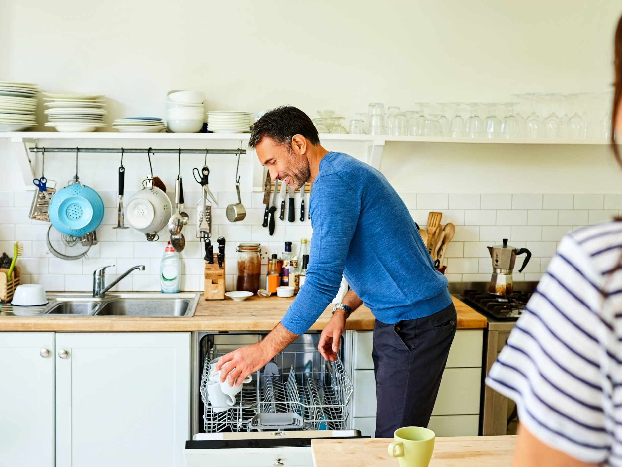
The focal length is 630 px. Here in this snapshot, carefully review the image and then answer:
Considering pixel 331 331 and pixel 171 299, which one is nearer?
pixel 331 331

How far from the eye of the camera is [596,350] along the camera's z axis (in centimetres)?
61

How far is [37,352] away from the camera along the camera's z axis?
8.52 ft

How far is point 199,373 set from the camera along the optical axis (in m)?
2.67

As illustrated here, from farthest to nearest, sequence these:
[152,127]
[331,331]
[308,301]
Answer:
[152,127] > [331,331] > [308,301]

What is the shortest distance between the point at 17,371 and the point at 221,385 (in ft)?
3.29

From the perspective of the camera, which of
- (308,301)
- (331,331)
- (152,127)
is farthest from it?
(152,127)

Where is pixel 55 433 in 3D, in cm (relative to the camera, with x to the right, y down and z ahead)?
(-106, 83, 263)

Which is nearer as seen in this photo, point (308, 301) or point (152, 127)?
point (308, 301)

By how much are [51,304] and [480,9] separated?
2.57 metres

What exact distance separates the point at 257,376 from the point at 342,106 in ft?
4.76

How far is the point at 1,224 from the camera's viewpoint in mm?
3143

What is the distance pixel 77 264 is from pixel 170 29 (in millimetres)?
1265

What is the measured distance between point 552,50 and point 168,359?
8.07 feet

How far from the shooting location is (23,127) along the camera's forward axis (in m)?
2.94

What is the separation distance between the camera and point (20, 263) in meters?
3.15

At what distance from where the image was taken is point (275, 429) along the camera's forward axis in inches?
88.5

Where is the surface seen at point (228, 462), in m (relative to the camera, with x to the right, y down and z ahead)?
(-0.22, 0.60, 1.66)

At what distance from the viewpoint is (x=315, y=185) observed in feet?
6.76

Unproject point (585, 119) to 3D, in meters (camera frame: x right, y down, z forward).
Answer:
(1.39, -0.58, 3.19)

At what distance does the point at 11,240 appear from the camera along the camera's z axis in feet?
10.3

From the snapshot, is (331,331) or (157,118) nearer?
(331,331)

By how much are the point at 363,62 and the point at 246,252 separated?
44.6 inches
